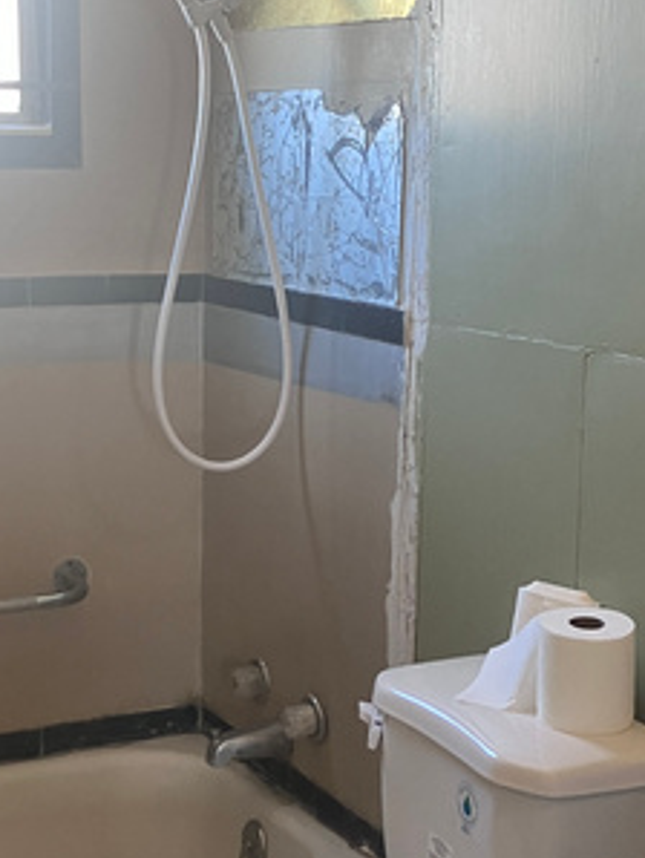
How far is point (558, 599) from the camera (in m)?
2.000
